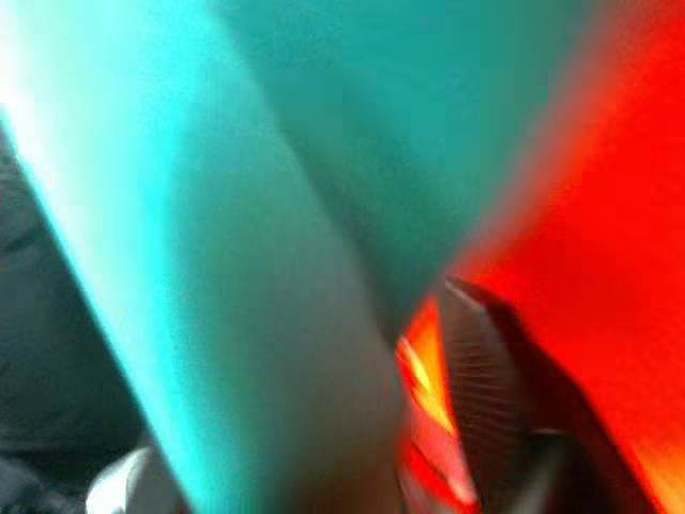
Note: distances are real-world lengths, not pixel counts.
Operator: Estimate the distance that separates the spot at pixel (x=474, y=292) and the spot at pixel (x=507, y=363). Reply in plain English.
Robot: approx 19 mm
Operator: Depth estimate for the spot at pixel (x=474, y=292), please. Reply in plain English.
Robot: Roughly 82 mm.
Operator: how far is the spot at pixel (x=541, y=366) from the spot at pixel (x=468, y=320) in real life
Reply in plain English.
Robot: ~17 mm
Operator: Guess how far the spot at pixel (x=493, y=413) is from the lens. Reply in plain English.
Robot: Roughly 65 mm from the viewpoint.
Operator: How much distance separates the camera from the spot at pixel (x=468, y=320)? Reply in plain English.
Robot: Approximately 79 mm.
